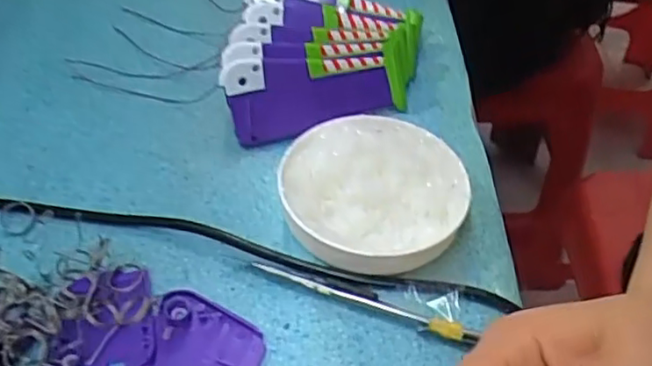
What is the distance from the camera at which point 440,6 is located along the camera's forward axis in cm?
52.6

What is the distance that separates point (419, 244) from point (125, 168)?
184 mm

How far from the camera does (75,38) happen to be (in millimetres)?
485

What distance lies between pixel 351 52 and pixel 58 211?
0.677 ft

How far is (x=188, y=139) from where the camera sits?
0.415 m

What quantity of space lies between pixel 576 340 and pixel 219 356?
0.175 m

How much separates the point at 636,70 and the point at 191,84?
1.559 meters

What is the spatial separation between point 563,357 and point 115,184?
0.279 metres

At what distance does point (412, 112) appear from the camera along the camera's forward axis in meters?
0.439

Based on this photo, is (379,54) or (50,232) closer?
(50,232)

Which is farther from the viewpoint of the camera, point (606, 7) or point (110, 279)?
point (606, 7)

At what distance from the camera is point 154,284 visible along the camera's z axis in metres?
0.350

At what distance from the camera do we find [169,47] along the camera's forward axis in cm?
48.2

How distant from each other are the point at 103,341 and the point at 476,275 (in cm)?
19.7

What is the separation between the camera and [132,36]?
0.490 metres

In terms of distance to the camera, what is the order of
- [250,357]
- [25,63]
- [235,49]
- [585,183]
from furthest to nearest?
[585,183], [25,63], [235,49], [250,357]

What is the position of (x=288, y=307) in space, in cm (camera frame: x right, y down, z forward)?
(-1.9, 6.5, 33.8)

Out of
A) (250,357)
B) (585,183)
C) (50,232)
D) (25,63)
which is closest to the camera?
(250,357)

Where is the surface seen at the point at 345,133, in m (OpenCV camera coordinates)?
(0.012, -0.029, 0.386)

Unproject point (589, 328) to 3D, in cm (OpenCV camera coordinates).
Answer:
(9.3, 5.1, 22.0)

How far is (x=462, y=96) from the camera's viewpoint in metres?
0.456

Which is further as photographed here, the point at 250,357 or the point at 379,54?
the point at 379,54

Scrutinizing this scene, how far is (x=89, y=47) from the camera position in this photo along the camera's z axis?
47.2cm
